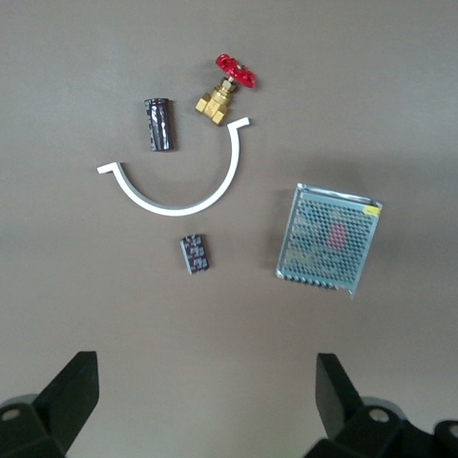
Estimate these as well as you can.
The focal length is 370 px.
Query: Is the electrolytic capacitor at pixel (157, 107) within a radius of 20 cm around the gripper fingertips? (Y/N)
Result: N
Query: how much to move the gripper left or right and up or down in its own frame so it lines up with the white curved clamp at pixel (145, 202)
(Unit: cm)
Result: left 10 cm / up 7 cm
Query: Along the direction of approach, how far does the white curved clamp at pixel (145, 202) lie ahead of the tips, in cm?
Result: 32 cm
